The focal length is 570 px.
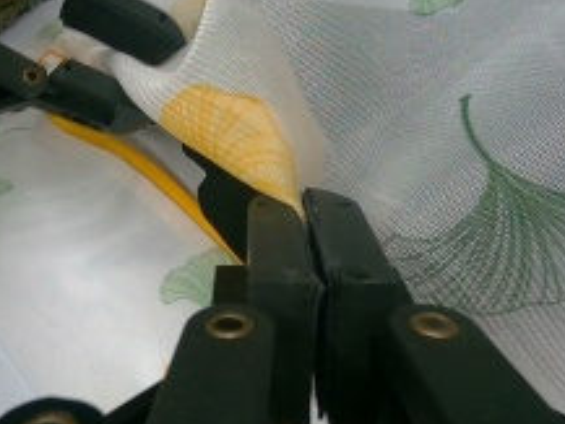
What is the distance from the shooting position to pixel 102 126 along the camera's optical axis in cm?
19.0

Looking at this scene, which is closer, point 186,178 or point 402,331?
point 402,331

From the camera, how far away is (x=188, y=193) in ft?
0.741

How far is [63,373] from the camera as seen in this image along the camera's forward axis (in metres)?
0.208

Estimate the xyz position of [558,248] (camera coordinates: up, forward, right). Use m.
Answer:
(-0.012, 0.196, 0.092)

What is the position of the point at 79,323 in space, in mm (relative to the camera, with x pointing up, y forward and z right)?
(-43, 215, -79)

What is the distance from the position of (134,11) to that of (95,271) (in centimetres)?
10.1

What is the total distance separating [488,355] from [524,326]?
0.137 metres

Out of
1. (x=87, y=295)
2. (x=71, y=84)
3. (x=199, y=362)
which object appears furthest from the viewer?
(x=87, y=295)

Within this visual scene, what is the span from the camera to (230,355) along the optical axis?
0.066 m

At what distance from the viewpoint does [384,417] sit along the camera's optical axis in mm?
78

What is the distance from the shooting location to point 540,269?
194 millimetres

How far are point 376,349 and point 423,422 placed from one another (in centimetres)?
1.7

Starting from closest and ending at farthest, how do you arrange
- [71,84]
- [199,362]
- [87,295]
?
[199,362]
[71,84]
[87,295]

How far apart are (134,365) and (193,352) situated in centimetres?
15.1

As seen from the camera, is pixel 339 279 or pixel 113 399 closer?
pixel 339 279

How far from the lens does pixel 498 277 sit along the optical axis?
0.194 m

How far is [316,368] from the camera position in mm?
84

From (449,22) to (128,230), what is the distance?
0.154 metres

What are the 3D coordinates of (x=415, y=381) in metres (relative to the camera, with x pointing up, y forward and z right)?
(-0.019, 0.064, 0.015)

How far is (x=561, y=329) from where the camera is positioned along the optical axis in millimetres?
191

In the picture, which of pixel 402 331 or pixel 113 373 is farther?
pixel 113 373

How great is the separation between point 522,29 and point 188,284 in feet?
0.542
